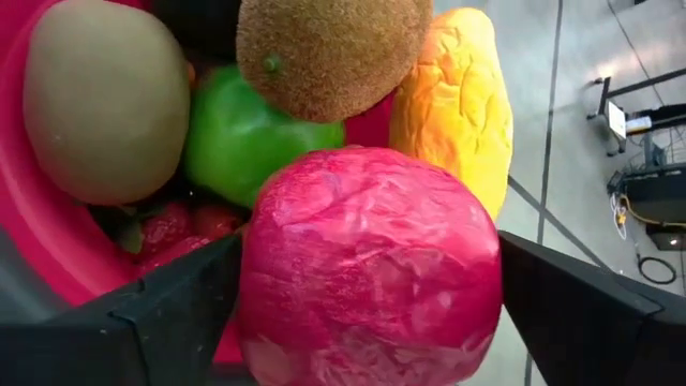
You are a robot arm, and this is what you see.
Quick one, camera's view: which side of the glossy red fruit near 167,228 is closer to the gripper, right or left? Answer: Right
Which way does the glossy red fruit near 167,228 travel if it's shoved outward, away from the photo's middle, right or left? Answer: Left
